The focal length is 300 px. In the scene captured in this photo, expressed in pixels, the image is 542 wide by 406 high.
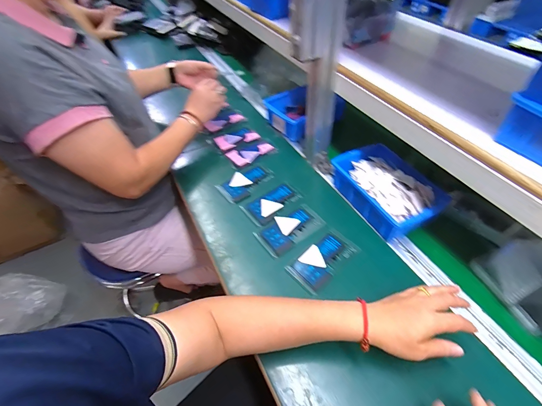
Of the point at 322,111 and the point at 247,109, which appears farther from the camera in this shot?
the point at 247,109

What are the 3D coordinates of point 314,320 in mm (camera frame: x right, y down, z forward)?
(57, 153, 386)

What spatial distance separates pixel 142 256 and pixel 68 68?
46.2 cm

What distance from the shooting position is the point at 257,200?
2.089 feet

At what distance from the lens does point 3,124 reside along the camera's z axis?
1.503 feet

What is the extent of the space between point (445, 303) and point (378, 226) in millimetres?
184

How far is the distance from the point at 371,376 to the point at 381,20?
62.9 centimetres

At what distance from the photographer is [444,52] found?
2.068 ft

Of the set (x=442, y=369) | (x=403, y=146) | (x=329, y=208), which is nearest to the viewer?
(x=442, y=369)

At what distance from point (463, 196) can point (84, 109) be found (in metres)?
0.70

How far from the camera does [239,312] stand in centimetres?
39.1

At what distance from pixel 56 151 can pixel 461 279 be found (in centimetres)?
74.8

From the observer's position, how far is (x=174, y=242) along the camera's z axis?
77.5cm

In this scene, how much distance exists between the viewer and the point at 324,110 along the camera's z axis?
2.002 feet

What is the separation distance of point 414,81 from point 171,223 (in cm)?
68.0

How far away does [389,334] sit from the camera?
1.200 ft

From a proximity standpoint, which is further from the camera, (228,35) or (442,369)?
(228,35)

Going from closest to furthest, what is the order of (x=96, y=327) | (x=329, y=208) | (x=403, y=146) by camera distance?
1. (x=96, y=327)
2. (x=329, y=208)
3. (x=403, y=146)

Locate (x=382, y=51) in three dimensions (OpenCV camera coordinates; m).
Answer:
(0.231, -0.315, 0.615)

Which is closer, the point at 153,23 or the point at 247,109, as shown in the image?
the point at 247,109

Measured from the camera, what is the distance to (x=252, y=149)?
0.74 m

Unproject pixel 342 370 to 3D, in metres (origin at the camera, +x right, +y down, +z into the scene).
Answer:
(0.100, 0.236, 0.417)

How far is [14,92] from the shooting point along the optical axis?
41.6cm
